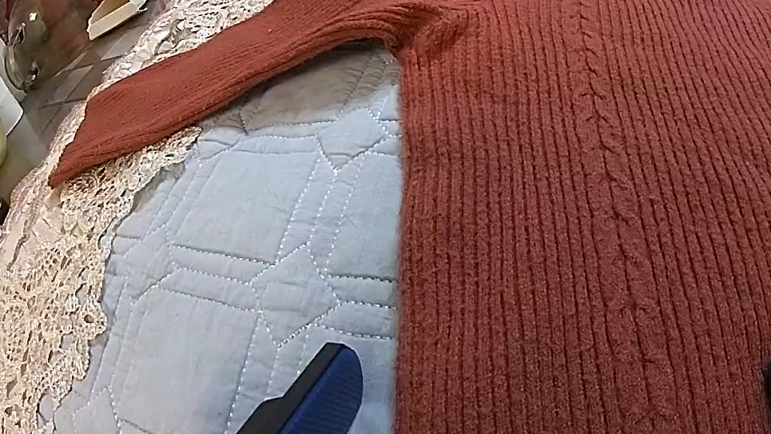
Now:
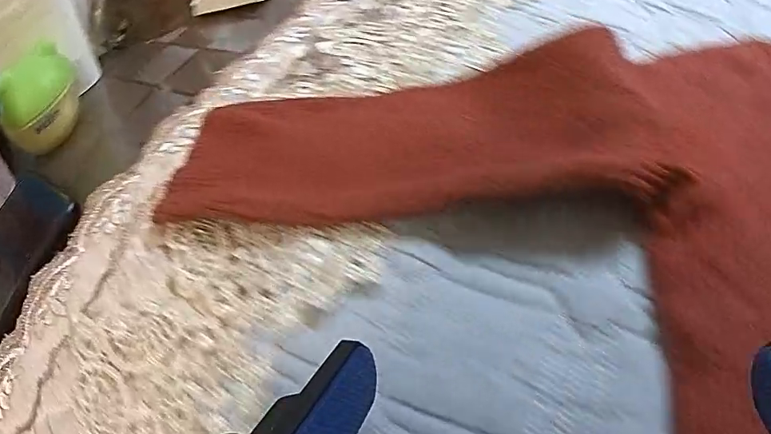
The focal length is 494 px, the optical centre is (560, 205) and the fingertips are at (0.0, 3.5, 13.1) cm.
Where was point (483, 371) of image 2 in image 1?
[248, 208]
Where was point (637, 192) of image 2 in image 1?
[380, 34]
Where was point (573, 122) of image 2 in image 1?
[338, 2]
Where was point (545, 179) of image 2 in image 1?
[303, 46]
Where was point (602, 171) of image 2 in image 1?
[344, 24]
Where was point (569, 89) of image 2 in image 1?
out of view
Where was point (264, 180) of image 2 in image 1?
[118, 126]
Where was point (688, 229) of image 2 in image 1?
[434, 55]
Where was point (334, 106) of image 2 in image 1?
[176, 60]
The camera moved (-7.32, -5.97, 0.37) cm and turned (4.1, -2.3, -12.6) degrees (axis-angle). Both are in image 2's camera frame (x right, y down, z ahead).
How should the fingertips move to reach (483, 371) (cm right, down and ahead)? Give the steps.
In image 1: (248, 208)
Lens distortion: too large to triangulate
Depth ≈ 13.9 cm
Right of the camera ≈ -2.3 cm
Down from the camera ≈ 4.9 cm
From the fingertips = (right, down, depth) - fingertips = (-2.3, 4.9, 13.9) - (0.0, 3.5, 13.1) = (-2.3, 1.4, 0.8) cm
If I closed now, would that point be between the fingertips? maybe
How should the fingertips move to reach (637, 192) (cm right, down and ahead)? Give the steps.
In image 1: (380, 34)
Lens distortion: significant, but it mostly cancels in the depth
Corrected for the turn = (380, 34) rotated by (-4.1, 2.3, 12.6) degrees = (442, 43)
Disparity in x = 442 - 637 = -195 px
Pixels from centre = 442 - 560 = -118 px
Depth = (focal length · move right - pixels from centre · move ahead) / disparity = (494 · (-7.32) - (-118) · 0.37) / (-195) = (-3616.08 - (-43.66)) / (-195) = -3572.42 / (-195) = 18.3 cm
Right of the camera = (x - centre x) · depth / focal length = (637 - 560) · 18.3 / 494 = 2.9 cm
Down from the camera = (y - centre y) · depth / focal length = (192 - 205) · 18.3 / 494 = -0.5 cm
From the fingertips = (right, down, depth) - fingertips = (2.9, -0.5, 18.3) - (0.0, 3.5, 13.1) = (2.9, -4.0, 5.2) cm
If I closed now, would that point be between the fingertips? no
